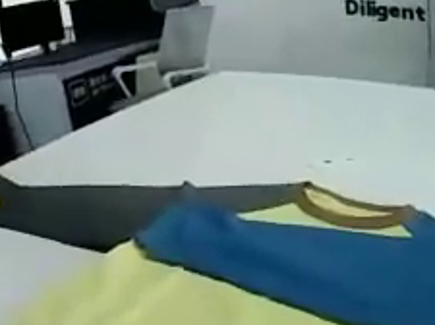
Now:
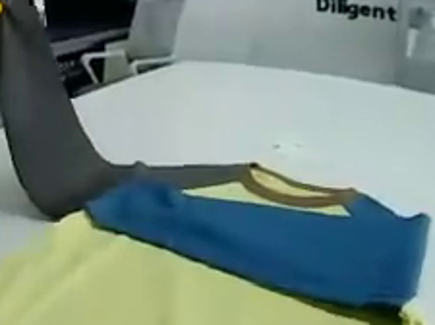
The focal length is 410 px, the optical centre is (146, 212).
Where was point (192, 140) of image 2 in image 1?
[239, 157]
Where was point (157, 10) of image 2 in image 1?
[186, 20]
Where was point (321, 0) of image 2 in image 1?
[350, 4]
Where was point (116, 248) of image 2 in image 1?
[173, 282]
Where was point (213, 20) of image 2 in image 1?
[243, 28]
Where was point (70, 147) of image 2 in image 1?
moved
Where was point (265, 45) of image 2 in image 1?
[297, 52]
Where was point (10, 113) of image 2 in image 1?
moved
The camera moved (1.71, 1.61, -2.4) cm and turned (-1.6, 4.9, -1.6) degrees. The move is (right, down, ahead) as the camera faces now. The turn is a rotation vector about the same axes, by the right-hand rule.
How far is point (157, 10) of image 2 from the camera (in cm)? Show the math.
Same point in image 1: (186, 20)
Lens distortion: too large to triangulate
Depth ≈ 214.0 cm
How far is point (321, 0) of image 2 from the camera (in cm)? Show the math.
Same point in image 1: (350, 4)
Lens distortion: too large to triangulate
Depth ≈ 218.7 cm
